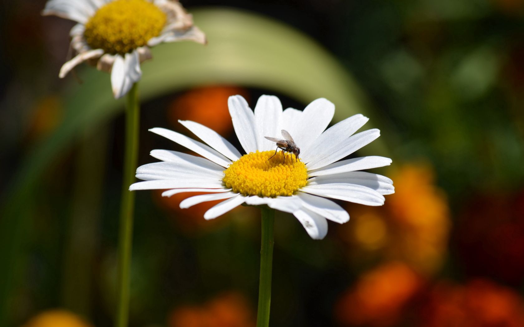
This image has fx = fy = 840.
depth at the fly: 193 mm
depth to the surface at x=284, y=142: 194 mm
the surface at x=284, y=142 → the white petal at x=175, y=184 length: 37 mm
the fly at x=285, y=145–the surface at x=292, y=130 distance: 9 mm
